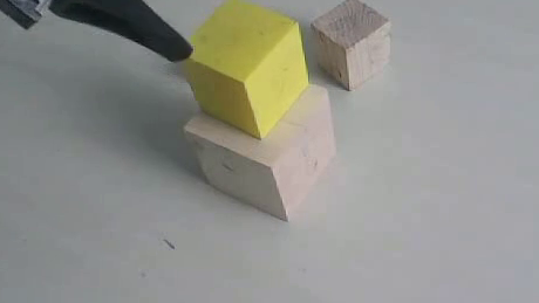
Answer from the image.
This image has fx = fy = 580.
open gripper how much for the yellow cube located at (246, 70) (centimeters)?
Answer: 8.7 centimeters.
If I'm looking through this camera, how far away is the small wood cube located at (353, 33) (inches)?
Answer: 19.4 inches.
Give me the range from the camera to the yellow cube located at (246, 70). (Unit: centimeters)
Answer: 37.0 centimeters.
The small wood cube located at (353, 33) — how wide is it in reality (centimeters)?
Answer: 6.8 centimeters.
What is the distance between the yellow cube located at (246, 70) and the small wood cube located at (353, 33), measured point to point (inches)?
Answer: 6.3 inches.
